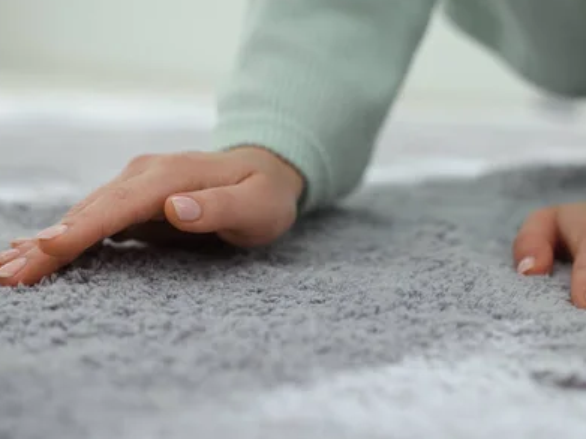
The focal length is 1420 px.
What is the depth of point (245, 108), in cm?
76.4
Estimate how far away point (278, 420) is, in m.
0.50
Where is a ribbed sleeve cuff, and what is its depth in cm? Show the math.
Pixel: (287, 150)
Edges: (222, 122), (334, 191)
Span in the image = sqrt((334 - 222)^2 + (191 - 122)^2) = 132 px
Physical span: about 7.0 cm
Distance = focal length * physical span / span in the image = 1420 * 7.0 / 132 = 75.3 cm
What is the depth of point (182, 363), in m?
0.54
